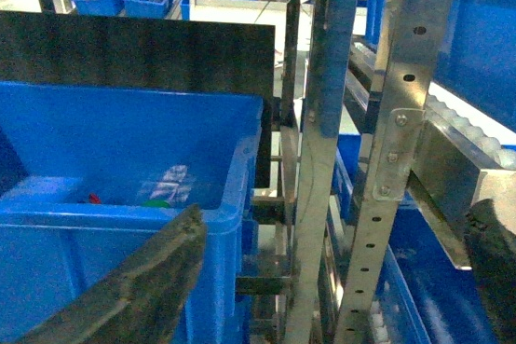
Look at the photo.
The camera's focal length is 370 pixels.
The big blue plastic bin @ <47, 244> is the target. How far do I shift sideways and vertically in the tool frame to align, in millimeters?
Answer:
left: 222, down: 164
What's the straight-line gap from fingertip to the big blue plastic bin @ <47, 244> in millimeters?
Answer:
309
